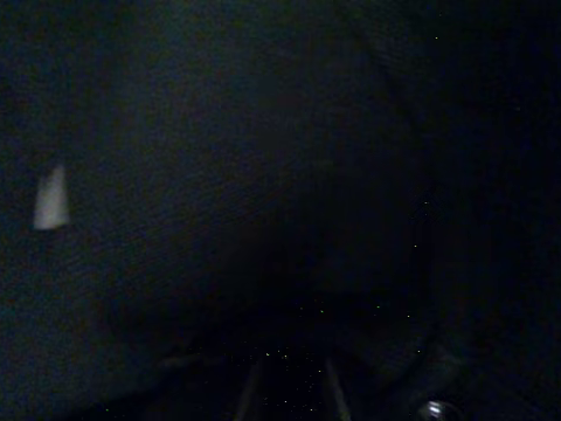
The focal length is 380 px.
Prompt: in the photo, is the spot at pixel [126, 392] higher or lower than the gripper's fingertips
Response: Lower

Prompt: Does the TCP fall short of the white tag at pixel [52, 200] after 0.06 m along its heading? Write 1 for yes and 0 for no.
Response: 0

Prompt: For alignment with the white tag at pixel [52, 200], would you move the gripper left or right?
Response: Left

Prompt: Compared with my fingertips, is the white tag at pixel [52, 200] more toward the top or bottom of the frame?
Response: Top

